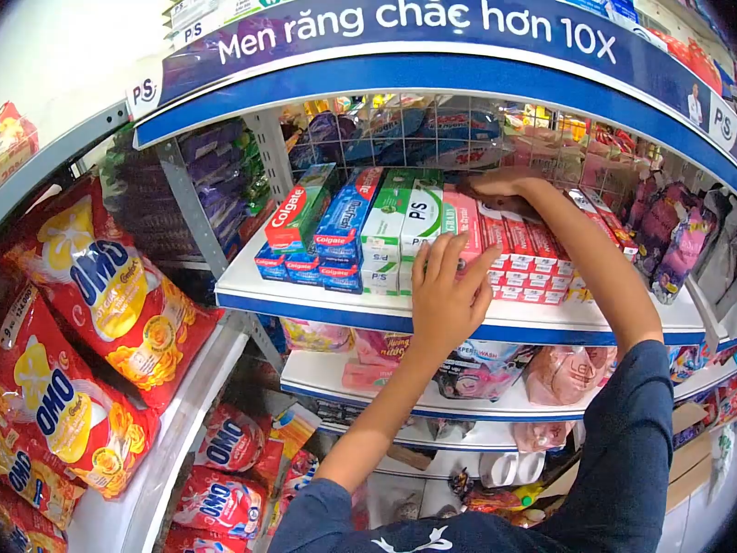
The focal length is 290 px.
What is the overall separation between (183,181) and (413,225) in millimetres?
332

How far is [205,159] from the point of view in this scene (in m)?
0.408

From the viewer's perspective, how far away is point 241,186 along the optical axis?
54.8 cm

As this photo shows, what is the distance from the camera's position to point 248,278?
0.426m

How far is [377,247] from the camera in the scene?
0.342 m

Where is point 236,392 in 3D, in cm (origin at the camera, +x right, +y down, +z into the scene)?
(-35.8, 31.7, 67.0)

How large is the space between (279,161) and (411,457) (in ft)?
3.842

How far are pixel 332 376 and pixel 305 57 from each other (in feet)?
2.127

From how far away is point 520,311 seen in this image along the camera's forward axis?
324 mm

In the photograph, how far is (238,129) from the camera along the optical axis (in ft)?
1.511

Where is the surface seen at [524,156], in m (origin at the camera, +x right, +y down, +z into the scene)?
(0.294, -0.223, 0.442)

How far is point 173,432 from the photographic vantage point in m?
0.357

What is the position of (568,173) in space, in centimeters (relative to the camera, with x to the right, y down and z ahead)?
(39.6, -20.3, 43.4)

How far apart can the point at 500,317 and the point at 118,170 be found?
747mm

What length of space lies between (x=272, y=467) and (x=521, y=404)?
72.8 cm

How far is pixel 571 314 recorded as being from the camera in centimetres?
31.1

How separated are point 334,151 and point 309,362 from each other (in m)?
0.489

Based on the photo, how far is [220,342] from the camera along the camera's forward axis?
0.498 metres
